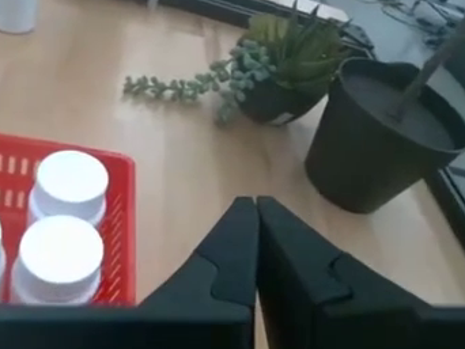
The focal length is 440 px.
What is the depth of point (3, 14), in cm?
40.3
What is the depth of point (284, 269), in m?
0.077
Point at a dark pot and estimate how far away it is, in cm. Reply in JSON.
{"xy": [384, 136], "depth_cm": 32.7}
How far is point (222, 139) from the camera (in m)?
0.410
